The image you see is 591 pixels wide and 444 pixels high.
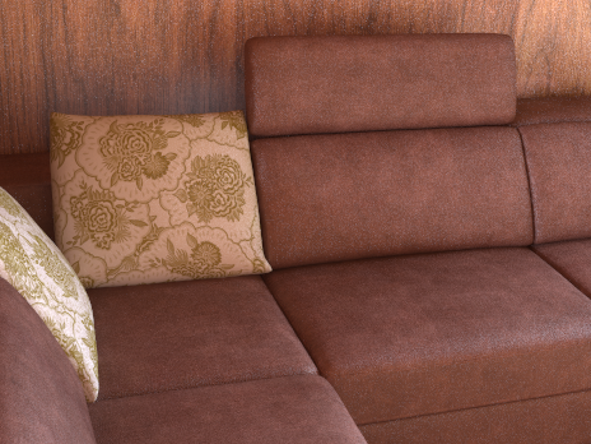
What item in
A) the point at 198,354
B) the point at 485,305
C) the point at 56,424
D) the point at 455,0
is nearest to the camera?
the point at 56,424

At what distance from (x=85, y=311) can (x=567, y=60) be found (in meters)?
1.47

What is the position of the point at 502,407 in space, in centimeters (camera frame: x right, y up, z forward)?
(40, -36, 218)

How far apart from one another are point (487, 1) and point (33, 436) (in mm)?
1727

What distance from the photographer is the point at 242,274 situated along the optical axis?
92.5 inches

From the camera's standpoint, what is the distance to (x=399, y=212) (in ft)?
8.02

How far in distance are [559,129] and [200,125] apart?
0.85 m

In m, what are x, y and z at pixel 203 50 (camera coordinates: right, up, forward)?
(-0.21, 0.39, 2.57)

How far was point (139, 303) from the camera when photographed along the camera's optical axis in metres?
2.21

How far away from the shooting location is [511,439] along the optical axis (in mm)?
2211

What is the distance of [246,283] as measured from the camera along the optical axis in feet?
7.62

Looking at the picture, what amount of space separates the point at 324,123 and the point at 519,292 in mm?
555

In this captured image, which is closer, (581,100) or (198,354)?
(198,354)

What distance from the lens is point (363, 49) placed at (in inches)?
96.3

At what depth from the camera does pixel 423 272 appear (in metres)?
2.38

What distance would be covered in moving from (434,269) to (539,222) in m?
0.32

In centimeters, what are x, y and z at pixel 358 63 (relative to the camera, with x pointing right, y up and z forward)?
(14, 35, 244)

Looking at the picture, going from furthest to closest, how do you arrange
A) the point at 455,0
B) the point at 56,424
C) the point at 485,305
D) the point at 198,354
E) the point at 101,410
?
the point at 455,0 → the point at 485,305 → the point at 198,354 → the point at 101,410 → the point at 56,424

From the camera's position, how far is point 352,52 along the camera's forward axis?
244 centimetres

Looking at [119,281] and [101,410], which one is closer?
[101,410]

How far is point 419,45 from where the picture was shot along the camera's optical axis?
2485mm

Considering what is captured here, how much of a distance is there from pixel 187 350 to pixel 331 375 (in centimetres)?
26

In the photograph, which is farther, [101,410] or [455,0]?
[455,0]
